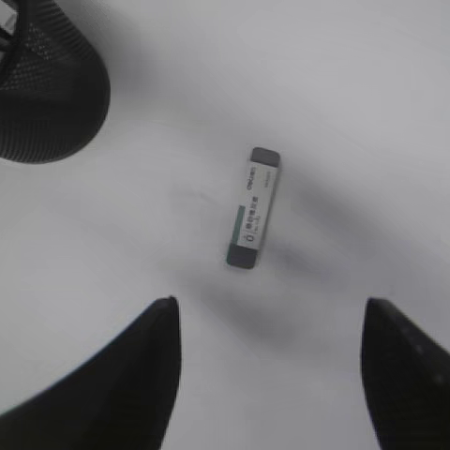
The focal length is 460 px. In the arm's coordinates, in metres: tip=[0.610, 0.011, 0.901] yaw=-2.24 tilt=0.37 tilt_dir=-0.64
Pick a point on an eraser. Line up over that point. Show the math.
Eraser: at (253, 206)
Where the gripper would land: (268, 267)
Error right in the image: about -0.008 m
Error up in the image: about 0.032 m
Image right, in the arm's axes = (cos(yaw), sin(yaw)) = (cos(-2.24), sin(-2.24)) = (-0.620, -0.784)
Image up, in the arm's axes = (-sin(yaw), cos(yaw)) = (0.784, -0.620)
Move = error right * image right + error up * image up = -0.008 * (-0.620, -0.784) + 0.032 * (0.784, -0.620) = (0.030, -0.014) m
Goal = tip + move = (0.610, 0.011) + (0.030, -0.014) = (0.640, -0.003) m
Distance to move = sqrt(0.030^2 + (-0.014)^2) = 0.033 m
Lined up to begin with (within 0.02 m)? 0.033 >= 0.02, so no
